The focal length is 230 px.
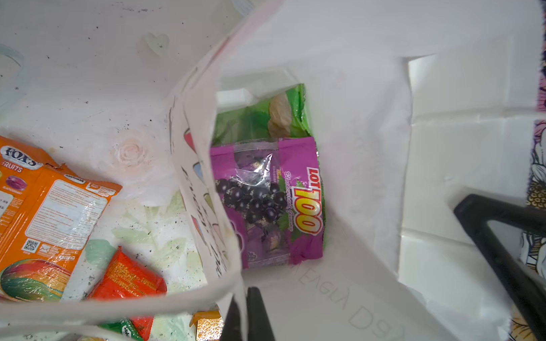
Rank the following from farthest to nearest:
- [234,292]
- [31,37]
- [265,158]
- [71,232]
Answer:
[31,37] → [71,232] → [265,158] → [234,292]

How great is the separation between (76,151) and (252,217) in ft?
0.807

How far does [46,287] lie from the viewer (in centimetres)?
21.9

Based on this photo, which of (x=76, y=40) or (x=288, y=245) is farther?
(x=76, y=40)

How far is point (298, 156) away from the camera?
207 millimetres

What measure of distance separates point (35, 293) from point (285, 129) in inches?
12.32

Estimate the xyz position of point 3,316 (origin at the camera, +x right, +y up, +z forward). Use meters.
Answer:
(-0.283, -0.144, 0.203)

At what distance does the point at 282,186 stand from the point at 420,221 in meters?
0.104

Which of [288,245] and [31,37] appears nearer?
[288,245]

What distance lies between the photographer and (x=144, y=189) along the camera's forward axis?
0.294 meters

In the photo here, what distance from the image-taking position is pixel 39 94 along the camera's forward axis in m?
0.251

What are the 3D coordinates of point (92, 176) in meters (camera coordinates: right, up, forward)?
(-0.235, -0.008, 0.268)

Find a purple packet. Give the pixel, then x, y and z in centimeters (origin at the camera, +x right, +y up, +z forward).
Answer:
(268, 204), at (-0.6, -3.0, 21.2)

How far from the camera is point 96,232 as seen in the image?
26.4 centimetres

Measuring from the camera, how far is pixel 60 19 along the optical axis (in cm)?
26.9

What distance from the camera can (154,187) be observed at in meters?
0.300

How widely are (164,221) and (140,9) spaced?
293 millimetres

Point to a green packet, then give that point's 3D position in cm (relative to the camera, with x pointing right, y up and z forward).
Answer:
(258,118), at (-1.7, 5.1, 23.8)

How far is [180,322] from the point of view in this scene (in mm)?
298
